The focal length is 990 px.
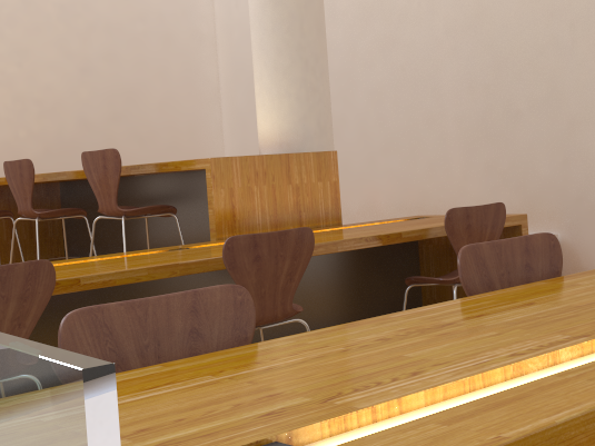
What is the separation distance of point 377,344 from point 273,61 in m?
3.97

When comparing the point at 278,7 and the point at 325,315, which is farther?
the point at 278,7

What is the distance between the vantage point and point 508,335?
1.62m

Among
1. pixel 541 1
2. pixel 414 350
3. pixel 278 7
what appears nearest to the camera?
pixel 414 350

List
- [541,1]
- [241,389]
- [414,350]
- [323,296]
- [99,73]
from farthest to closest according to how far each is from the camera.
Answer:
1. [99,73]
2. [541,1]
3. [323,296]
4. [414,350]
5. [241,389]

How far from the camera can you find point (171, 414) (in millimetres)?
1292

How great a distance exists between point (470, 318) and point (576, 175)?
14.5 ft

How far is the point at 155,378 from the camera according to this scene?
60.2 inches

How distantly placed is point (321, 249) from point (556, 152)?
2673mm

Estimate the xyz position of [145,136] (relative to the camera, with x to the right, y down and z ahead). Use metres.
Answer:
(-1.28, -0.74, 8.50)

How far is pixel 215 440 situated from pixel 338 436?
0.49 ft

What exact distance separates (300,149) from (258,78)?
1.56ft

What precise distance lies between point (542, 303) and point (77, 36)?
6.80 m

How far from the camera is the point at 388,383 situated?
53.2 inches

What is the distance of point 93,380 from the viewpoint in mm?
792

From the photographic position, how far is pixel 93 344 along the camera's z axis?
1.73 metres

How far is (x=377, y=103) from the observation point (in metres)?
7.34

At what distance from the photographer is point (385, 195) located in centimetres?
737

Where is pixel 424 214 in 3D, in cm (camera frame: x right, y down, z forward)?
(91, -6, 706)

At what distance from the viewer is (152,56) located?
854cm

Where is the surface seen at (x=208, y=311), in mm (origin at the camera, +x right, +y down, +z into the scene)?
(-163, 164, 1870)

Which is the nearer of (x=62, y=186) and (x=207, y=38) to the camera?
(x=62, y=186)

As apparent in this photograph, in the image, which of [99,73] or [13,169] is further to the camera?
[99,73]
